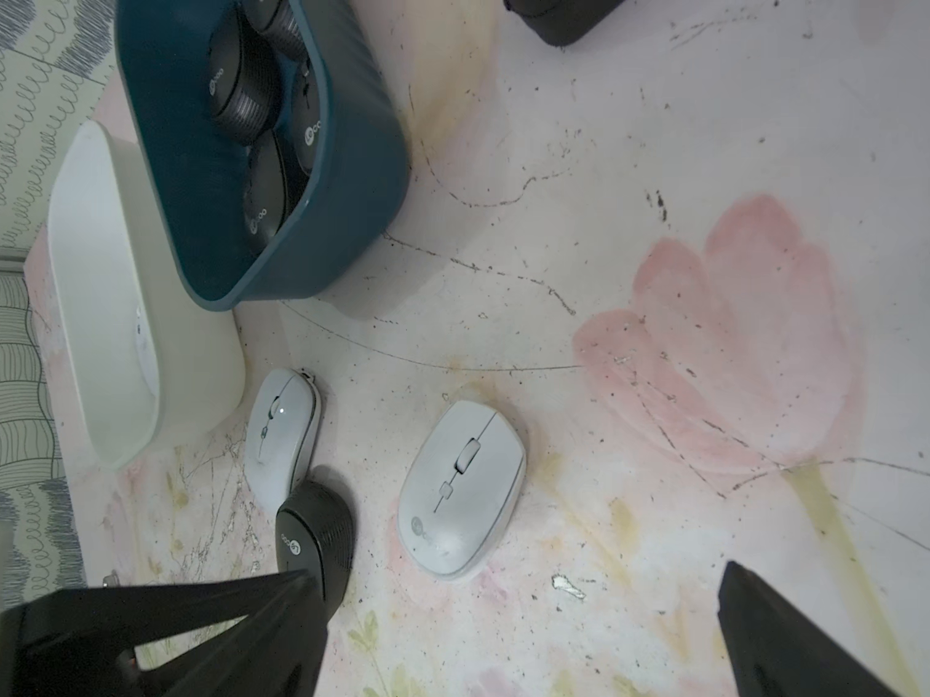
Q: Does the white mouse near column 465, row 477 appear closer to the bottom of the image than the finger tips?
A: No.
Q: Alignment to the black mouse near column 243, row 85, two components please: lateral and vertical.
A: Move the gripper 185mm to the left and 118mm up.
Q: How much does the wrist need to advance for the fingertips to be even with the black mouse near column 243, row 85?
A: I'd say 258mm.
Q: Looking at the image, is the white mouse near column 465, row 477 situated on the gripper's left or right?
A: Left, that's it.
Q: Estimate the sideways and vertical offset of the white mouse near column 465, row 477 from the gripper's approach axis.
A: In gripper coordinates, pointing the fingers straight at the white mouse near column 465, row 477 calls for a shift of 28mm to the left and 55mm down.
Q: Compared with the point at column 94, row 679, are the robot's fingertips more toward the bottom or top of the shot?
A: The robot's fingertips are nearer the top of the shot than the point at column 94, row 679.
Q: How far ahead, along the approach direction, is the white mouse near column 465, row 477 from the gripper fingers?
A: The white mouse near column 465, row 477: 100mm.
